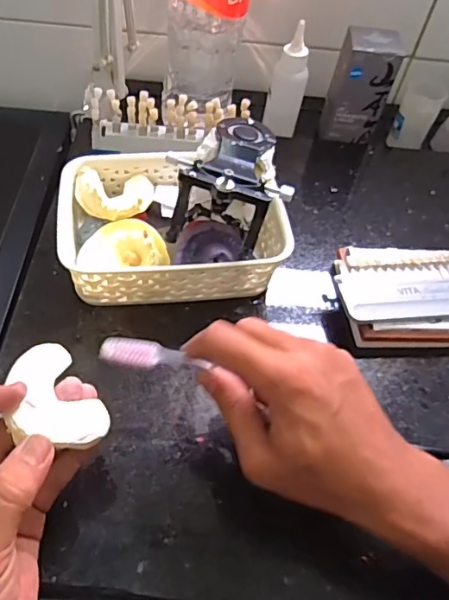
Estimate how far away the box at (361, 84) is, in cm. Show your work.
Endpoints: (379, 28), (342, 142)
Physical span ≈ 13.9 cm
Span in pixels = √((379 − 342)² + (142 − 28)²) = 120 px
Focal length ≈ 520 px
Depth = focal length × physical span ÷ span in pixels = 520 × 13.9 ÷ 120 = 60.2 cm
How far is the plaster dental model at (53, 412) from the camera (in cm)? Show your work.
Endpoints: (3, 419), (110, 419)
Physical span ≈ 6.6 cm
Span in pixels = 110 − 3 = 107 px
Depth = focal length × physical span ÷ span in pixels = 520 × 6.6 ÷ 107 = 32.1 cm
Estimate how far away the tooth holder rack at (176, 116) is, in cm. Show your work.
Endpoints: (84, 104), (249, 117)
Physical span ≈ 16.9 cm
Span in pixels = √((249 − 84)² + (117 − 104)²) = 166 px
Depth = focal length × physical span ÷ span in pixels = 520 × 16.9 ÷ 166 = 52.9 cm
